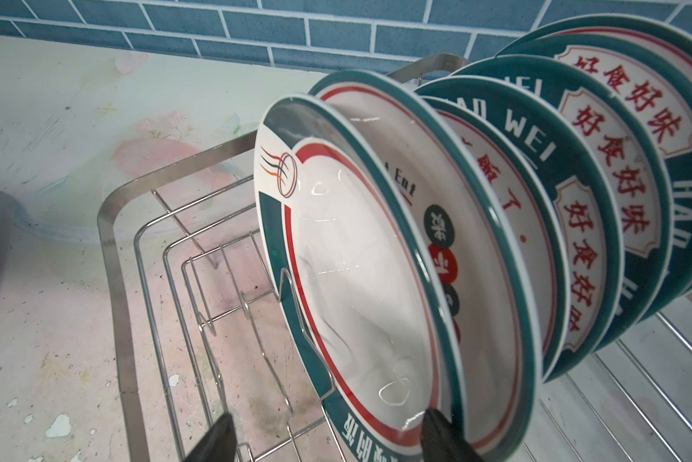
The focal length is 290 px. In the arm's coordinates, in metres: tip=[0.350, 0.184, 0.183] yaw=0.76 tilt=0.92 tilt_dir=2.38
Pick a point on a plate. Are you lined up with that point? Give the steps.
Plate: pixel (314, 180)
Where the gripper would land if lowered straight down: (334, 419)
Error right in the image: about -0.005 m
Error up in the image: about 0.111 m
Image right, in the arm's axes = (cos(yaw), sin(yaw)) = (cos(0.76), sin(0.76)) = (0.725, 0.689)
Image up, in the arm's axes = (-sin(yaw), cos(yaw)) = (-0.689, 0.725)
Move = error right * image right + error up * image up = -0.005 * (0.725, 0.689) + 0.111 * (-0.689, 0.725) = (-0.080, 0.077) m
New position = tip + move = (0.350, 0.184) + (-0.080, 0.077) = (0.270, 0.261) m
Distance to move = sqrt((-0.080)^2 + 0.077^2) = 0.111 m
Lined up (within 0.02 m)? 0.111 >= 0.02, so no
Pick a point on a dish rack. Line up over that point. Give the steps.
Dish rack: pixel (617, 446)
Where the gripper would land if lowered straight down: (334, 419)
Error right in the image: about 0.223 m
Error up in the image: about -0.021 m
Image right, in the arm's axes = (cos(yaw), sin(yaw)) = (cos(0.76), sin(0.76)) = (0.725, 0.689)
Image up, in the arm's axes = (-sin(yaw), cos(yaw)) = (-0.689, 0.725)
Move = error right * image right + error up * image up = 0.223 * (0.725, 0.689) + (-0.021) * (-0.689, 0.725) = (0.176, 0.138) m
New position = tip + move = (0.350, 0.184) + (0.176, 0.138) = (0.526, 0.322) m
Distance to move = sqrt(0.176^2 + 0.138^2) = 0.224 m
Lined up before moving (within 0.02 m)? 0.224 >= 0.02, so no
